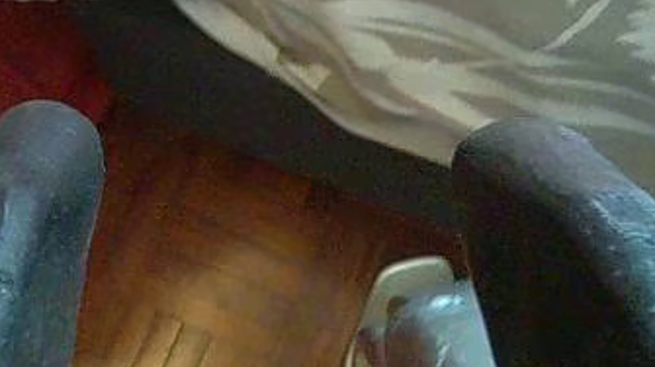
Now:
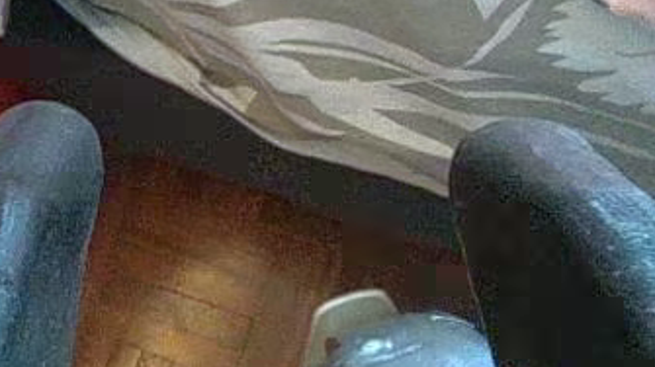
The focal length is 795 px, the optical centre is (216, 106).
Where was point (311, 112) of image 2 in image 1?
[387, 90]
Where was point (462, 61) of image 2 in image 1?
[542, 46]
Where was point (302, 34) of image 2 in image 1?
[390, 13]
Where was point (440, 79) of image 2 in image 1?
[519, 63]
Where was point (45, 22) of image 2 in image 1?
out of view
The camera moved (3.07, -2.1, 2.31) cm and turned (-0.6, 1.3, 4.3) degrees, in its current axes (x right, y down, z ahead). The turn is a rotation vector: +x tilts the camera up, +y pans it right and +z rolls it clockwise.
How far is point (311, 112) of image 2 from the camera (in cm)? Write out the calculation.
Same point in image 1: (387, 90)
Lens distortion: small
With the camera's turn undone = (387, 90) rotated by (0.6, -1.3, -4.3) degrees = (366, 70)
Disparity in x = 366 - 311 = 55 px
Pixels from centre = 366 - 216 = 150 px
Depth = (focal length * move right - pixels from centre * move ahead) / disparity = (795 * 3.07 - 150 * 2.31) / 55 = (2440.65 - 346.5) / 55 = 2094.15 / 55 = 38.1 cm
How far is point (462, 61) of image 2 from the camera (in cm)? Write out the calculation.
Same point in image 1: (542, 46)
Lens distortion: small
With the camera's turn undone = (542, 46) rotated by (0.6, -1.3, -4.3) degrees = (516, 15)
Disparity in x = 516 - 462 = 54 px
Pixels from centre = 516 - 216 = 300 px
Depth = (focal length * move right - pixels from centre * move ahead) / disparity = (795 * 3.07 - 300 * 2.31) / 54 = (2440.65 - 693) / 54 = 1747.65 / 54 = 32.4 cm
